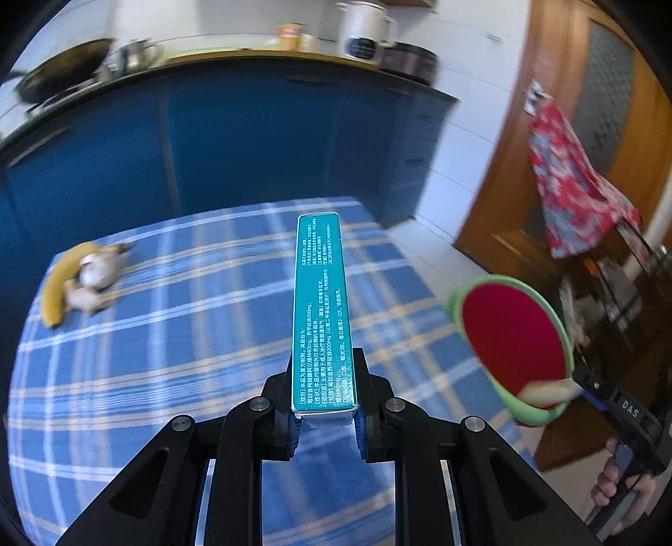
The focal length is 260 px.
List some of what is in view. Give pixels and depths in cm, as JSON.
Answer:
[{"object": "teal box", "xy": [321, 311], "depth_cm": 9.4}]

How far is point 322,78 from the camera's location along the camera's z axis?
52.3 centimetres

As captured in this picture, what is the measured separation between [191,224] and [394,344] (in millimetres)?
308

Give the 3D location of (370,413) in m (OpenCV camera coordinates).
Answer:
(0.013, 0.040, 0.074)

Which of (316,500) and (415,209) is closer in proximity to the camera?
(316,500)

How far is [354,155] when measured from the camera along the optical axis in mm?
814

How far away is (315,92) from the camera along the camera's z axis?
0.54 metres

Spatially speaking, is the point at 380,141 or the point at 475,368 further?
the point at 380,141

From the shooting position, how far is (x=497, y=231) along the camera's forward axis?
1.10 meters

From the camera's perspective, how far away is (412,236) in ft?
4.46

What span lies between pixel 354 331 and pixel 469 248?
1.30 metres

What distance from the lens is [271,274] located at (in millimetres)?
278

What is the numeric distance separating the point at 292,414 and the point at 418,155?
4.196 feet

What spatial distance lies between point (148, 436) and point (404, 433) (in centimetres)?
19.9

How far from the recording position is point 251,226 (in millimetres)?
335

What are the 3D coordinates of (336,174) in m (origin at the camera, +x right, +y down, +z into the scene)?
(0.020, -0.379, 0.820)

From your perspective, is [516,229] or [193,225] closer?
[193,225]

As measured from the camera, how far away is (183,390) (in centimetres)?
17.7
